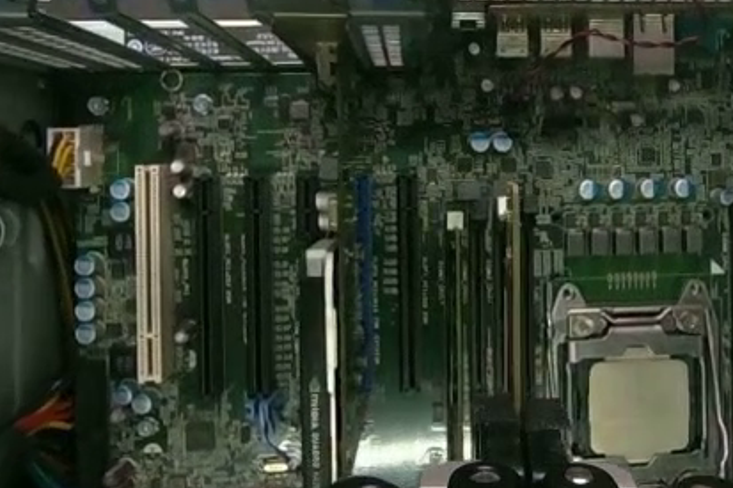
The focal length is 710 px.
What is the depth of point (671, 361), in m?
0.297
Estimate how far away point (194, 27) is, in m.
0.203
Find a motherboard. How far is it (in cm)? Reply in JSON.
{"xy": [343, 259], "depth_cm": 22.4}
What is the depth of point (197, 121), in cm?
28.9
